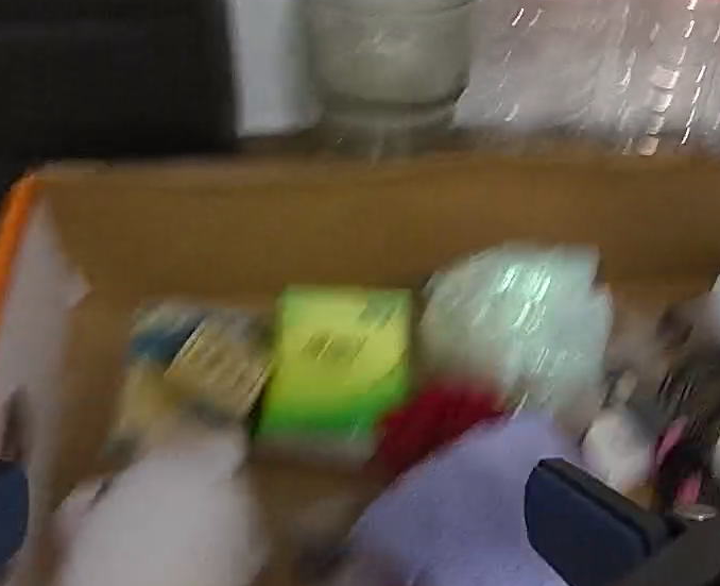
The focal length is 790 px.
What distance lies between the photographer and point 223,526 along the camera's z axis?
0.216 metres

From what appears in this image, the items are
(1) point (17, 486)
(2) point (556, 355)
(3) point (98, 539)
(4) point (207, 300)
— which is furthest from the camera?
(4) point (207, 300)

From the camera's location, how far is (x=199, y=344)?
27.9 cm

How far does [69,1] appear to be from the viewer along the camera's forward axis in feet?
0.806

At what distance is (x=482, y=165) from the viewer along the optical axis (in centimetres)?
28.6

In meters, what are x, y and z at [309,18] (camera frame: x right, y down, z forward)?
(-0.020, -0.117, 0.326)

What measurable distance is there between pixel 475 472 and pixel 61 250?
0.177m

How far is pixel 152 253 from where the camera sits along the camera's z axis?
0.296 m

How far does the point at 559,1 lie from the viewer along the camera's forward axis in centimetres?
32.3

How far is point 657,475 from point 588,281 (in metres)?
0.074

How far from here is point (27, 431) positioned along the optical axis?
0.246m

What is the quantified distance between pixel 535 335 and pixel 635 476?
6.8cm

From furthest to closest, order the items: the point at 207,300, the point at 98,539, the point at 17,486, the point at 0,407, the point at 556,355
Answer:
the point at 207,300 > the point at 556,355 > the point at 0,407 > the point at 98,539 > the point at 17,486

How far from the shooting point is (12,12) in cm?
24.6

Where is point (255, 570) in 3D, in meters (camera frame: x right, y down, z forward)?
(-0.029, 0.080, 0.217)

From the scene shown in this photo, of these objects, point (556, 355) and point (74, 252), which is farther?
point (74, 252)

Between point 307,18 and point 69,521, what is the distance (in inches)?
8.87

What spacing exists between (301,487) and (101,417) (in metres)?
0.080

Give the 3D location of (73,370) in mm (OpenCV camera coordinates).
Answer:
(-110, 31, 293)

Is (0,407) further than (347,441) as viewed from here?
No

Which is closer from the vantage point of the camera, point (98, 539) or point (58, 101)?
point (98, 539)

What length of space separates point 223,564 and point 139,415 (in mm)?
71

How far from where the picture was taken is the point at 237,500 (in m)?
0.225
